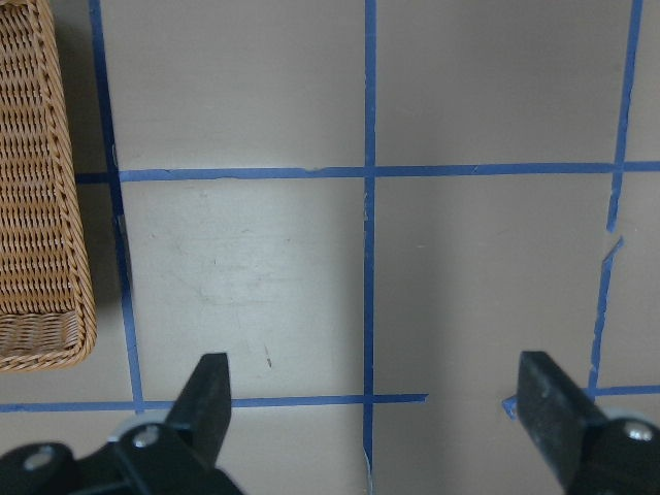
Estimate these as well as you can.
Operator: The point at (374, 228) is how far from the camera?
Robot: 46.7 centimeters.
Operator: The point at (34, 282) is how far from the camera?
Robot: 45.1 centimeters.
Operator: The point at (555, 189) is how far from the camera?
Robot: 46.5 centimeters.
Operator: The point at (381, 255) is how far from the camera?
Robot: 47.3 centimeters.
